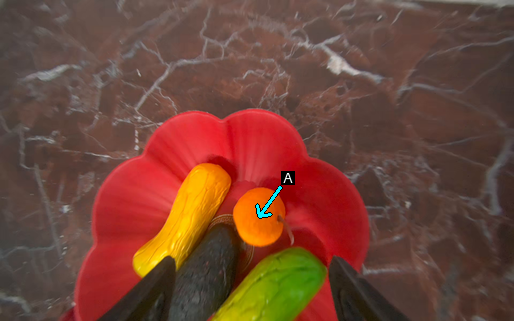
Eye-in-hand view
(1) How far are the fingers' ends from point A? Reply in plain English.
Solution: Something like 2.5 inches.
